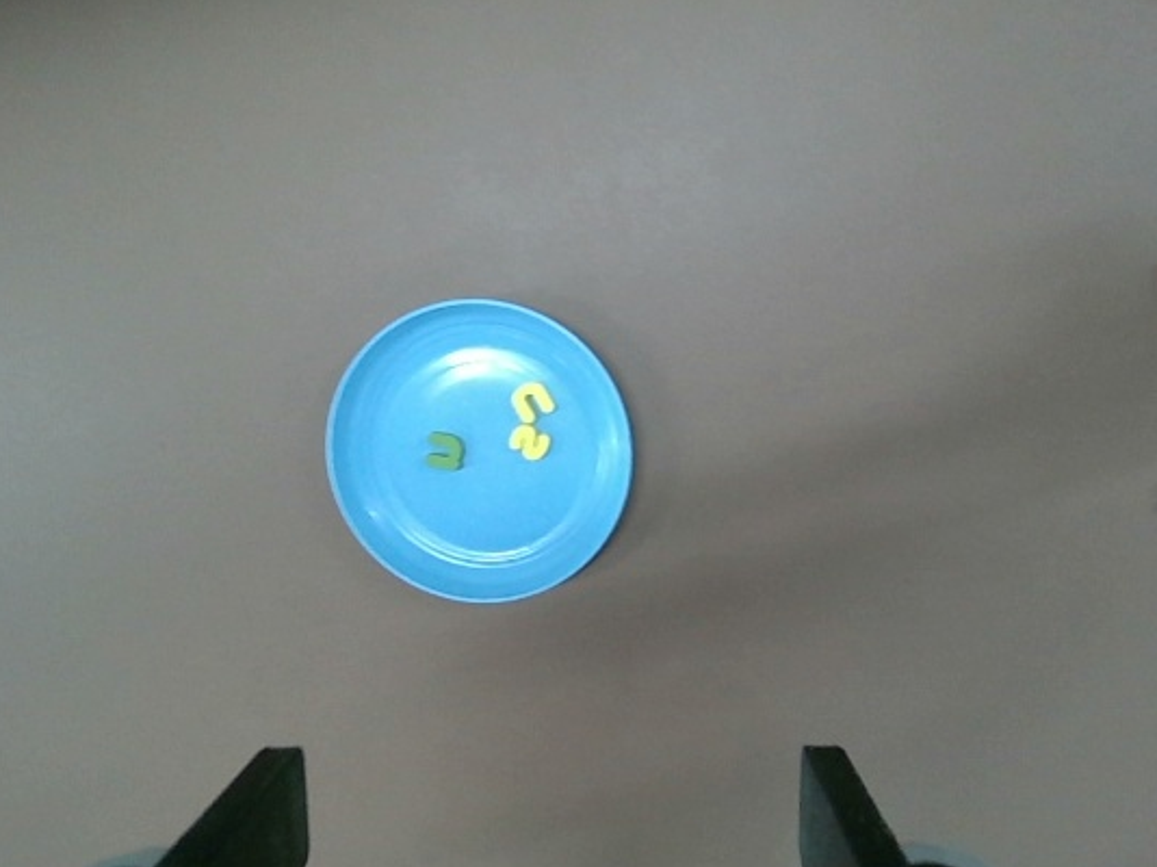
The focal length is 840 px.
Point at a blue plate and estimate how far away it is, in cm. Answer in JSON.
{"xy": [479, 432], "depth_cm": 55.3}
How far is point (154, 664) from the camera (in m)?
0.599
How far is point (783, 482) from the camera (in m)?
0.555
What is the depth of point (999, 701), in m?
0.571
